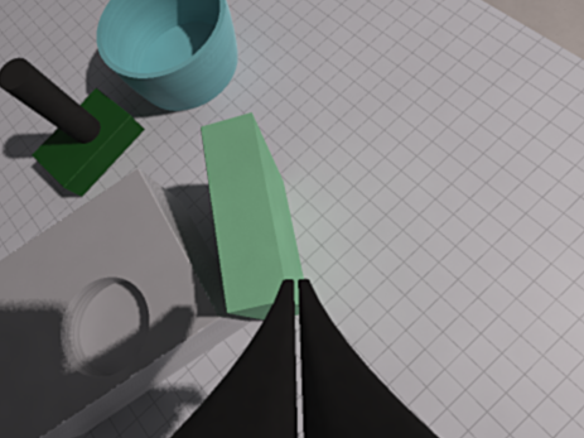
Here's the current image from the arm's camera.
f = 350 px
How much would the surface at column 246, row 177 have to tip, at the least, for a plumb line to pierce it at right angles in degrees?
0 deg
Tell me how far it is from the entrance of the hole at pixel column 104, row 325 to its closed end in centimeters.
1.4 cm
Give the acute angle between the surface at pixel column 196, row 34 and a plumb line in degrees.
90 deg
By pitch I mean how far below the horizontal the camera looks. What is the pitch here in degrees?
69 deg
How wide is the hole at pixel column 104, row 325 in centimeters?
5.1 cm
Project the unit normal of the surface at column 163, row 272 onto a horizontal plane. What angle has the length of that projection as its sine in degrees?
0 deg
